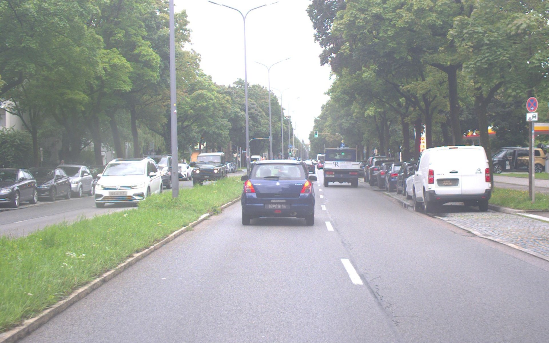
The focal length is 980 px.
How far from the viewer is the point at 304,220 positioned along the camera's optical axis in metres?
21.9

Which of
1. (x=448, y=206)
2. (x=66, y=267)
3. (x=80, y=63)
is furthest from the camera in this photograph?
(x=80, y=63)

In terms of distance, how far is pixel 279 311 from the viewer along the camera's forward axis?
31.6ft

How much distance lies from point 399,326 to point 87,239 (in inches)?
265

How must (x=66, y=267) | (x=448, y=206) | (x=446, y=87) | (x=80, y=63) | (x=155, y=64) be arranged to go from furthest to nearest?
(x=155, y=64) → (x=446, y=87) → (x=80, y=63) → (x=448, y=206) → (x=66, y=267)

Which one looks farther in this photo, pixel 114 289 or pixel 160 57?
pixel 160 57

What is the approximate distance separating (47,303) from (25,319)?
64 centimetres

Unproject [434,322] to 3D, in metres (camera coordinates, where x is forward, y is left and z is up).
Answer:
(9.32, -1.54, -1.46)

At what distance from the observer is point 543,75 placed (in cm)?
2777

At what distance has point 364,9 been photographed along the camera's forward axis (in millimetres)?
34353

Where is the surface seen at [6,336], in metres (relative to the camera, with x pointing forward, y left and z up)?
(7.68, 2.09, -1.31)

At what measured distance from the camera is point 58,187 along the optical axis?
41.2 m

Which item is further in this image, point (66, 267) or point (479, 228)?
point (479, 228)

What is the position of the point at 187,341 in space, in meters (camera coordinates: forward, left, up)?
(8.13, 0.71, -1.43)

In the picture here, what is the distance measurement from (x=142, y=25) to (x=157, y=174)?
2728cm

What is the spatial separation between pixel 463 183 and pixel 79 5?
752 inches

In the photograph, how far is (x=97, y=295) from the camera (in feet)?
35.5

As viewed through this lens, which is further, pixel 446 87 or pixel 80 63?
pixel 446 87

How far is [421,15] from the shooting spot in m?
34.2

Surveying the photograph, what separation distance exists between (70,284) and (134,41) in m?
51.6

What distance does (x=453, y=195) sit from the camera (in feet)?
92.2

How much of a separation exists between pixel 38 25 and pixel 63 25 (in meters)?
6.80

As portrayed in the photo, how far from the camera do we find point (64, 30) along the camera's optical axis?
128 feet
